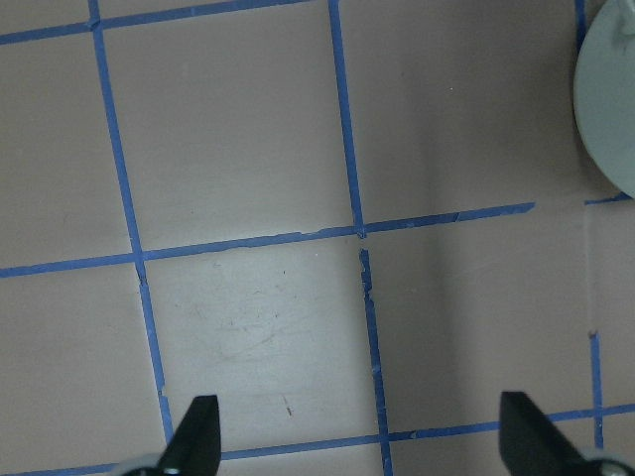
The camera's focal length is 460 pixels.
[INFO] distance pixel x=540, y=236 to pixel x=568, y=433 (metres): 0.226
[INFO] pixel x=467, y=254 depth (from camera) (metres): 0.482
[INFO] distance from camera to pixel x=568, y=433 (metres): 0.512
